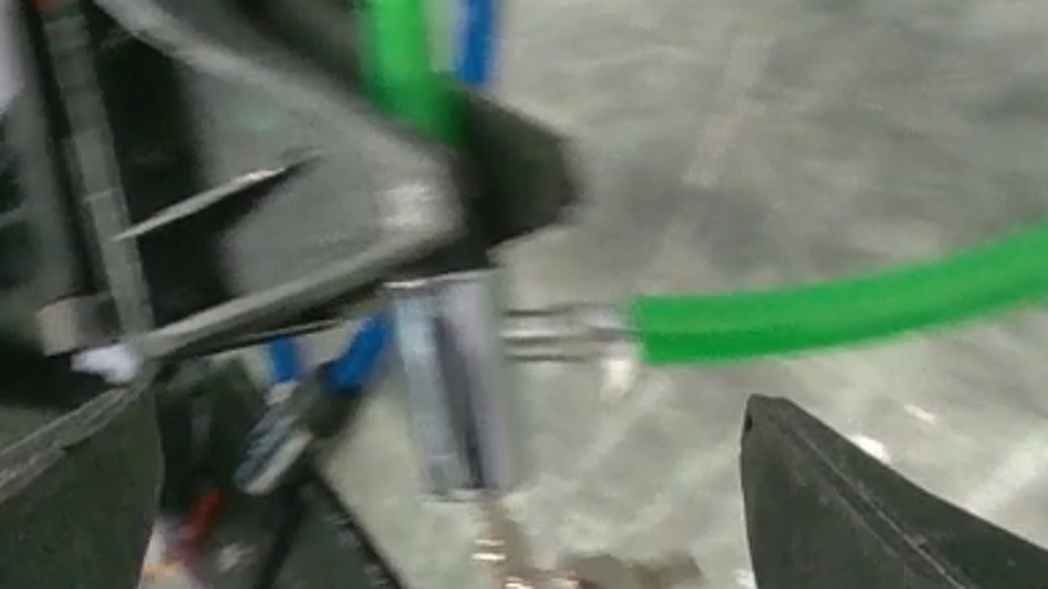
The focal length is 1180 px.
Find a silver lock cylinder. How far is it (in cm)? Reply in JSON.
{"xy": [457, 375], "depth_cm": 20.3}
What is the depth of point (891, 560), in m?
0.091
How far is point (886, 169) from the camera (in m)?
0.272
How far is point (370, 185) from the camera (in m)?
0.197
